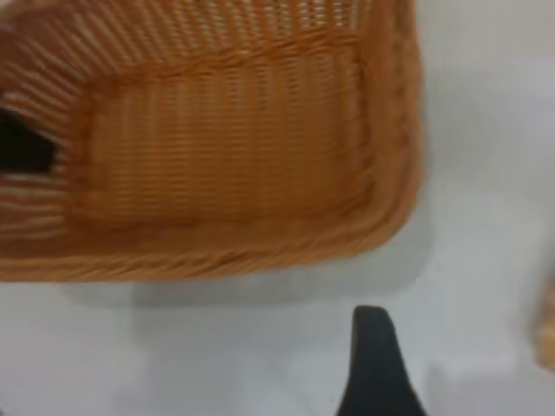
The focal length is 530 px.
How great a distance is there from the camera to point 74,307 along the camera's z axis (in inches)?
16.70

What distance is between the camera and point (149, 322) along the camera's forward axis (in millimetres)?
400

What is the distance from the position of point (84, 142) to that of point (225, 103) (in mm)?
128

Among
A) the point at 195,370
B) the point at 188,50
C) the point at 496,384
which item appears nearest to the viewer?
the point at 496,384

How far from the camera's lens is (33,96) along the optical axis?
0.42 meters

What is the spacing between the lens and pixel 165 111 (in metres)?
0.45

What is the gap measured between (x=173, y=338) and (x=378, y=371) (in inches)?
12.34

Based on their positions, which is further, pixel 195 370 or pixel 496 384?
pixel 195 370

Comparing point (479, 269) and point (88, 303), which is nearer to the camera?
point (479, 269)

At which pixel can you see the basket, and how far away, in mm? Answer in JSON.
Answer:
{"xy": [225, 147], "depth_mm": 420}

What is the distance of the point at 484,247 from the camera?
34.8 cm

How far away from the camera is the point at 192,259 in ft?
0.89

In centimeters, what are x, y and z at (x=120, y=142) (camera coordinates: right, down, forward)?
(-12.8, -5.9, 44.7)

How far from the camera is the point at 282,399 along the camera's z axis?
13.81 inches

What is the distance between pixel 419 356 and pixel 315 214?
0.385ft

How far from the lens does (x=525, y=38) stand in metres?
0.39

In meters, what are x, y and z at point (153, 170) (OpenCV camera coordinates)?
(-0.097, -0.034, 0.430)

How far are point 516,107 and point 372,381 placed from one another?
0.34m
